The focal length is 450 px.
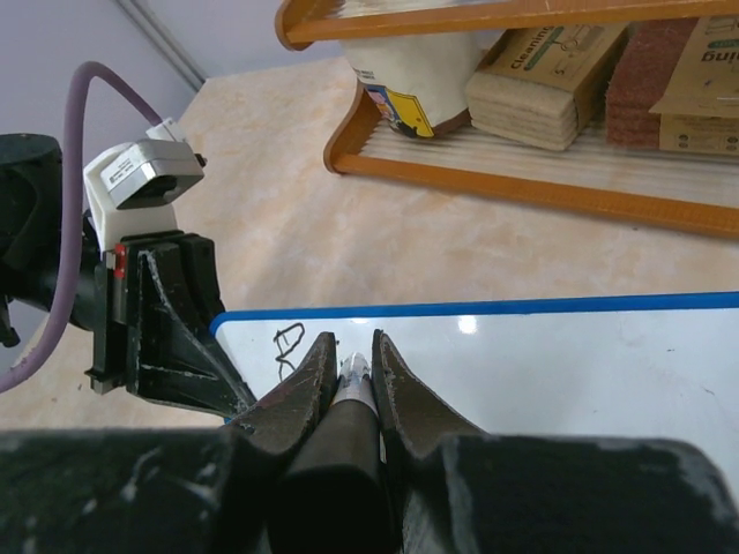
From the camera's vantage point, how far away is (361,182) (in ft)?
1.670

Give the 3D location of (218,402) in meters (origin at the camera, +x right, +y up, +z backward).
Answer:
(-0.094, -0.076, -0.281)

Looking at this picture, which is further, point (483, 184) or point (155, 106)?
point (155, 106)

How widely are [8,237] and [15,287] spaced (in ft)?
0.119

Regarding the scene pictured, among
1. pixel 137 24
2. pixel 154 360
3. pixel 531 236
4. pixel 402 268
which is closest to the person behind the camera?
pixel 154 360

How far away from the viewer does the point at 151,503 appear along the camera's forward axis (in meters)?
0.035

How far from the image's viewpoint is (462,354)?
21.4cm

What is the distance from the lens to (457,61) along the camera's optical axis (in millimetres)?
405

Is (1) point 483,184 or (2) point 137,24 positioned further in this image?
(2) point 137,24

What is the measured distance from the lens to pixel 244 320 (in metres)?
0.274

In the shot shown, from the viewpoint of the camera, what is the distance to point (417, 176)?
448mm

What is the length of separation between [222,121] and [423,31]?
0.485 m

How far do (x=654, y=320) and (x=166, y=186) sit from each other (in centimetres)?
25.8

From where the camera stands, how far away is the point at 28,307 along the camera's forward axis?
664 mm

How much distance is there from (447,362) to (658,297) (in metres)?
0.093

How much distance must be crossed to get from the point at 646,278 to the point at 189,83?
2.761ft

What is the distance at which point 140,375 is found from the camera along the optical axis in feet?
0.923

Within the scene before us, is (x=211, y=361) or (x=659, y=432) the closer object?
(x=659, y=432)

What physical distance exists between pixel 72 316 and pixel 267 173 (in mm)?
350

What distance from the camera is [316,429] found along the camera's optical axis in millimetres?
83

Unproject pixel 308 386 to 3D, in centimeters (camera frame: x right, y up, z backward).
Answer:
(-1.4, -2.4, -10.3)

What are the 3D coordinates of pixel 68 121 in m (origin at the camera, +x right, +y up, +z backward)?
(-0.130, 0.069, -0.193)

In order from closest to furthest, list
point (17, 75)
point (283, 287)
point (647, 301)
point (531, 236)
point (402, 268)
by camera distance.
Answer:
point (647, 301) < point (531, 236) < point (402, 268) < point (283, 287) < point (17, 75)
